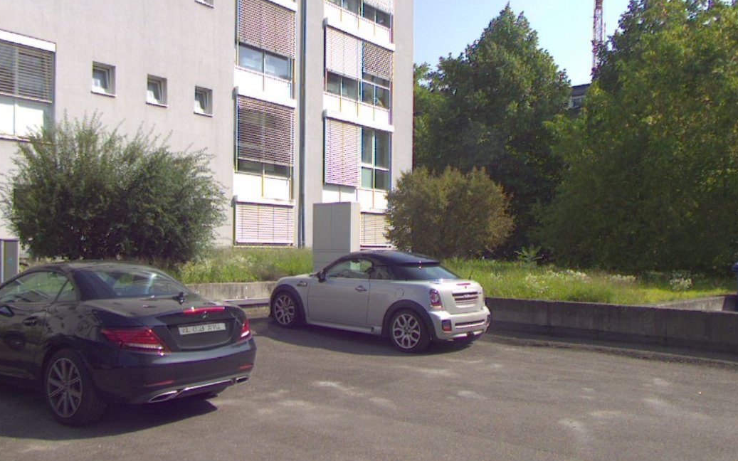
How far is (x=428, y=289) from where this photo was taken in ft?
33.2

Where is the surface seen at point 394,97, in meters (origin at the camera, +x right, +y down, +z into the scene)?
(0.92, -5.00, 28.00)

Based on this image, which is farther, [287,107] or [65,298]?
[287,107]

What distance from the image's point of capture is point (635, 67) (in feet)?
64.6

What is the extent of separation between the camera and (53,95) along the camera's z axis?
51.5 ft

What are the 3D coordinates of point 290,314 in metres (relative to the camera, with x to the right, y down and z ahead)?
(-1.31, 1.33, 11.53)

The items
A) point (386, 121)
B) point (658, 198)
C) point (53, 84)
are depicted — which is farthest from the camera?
point (386, 121)

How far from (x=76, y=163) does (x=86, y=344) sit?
691 cm

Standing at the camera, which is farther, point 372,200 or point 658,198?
point 372,200

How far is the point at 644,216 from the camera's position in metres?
18.8

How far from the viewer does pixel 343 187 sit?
2535 centimetres

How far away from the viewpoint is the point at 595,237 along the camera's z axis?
19.8 m

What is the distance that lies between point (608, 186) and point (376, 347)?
11.1 m

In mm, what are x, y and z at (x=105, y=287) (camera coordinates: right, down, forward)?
(-2237, 468, 5755)

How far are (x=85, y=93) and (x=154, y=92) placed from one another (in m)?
2.34

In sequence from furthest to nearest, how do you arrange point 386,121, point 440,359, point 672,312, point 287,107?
point 386,121
point 287,107
point 672,312
point 440,359

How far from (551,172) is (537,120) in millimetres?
4253

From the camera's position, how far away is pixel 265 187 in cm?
2185

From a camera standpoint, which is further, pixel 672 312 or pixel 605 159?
pixel 605 159

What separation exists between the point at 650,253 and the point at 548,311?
833 centimetres

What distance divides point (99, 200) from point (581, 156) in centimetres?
1380

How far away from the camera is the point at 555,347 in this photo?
1066 centimetres

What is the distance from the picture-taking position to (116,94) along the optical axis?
56.1 ft
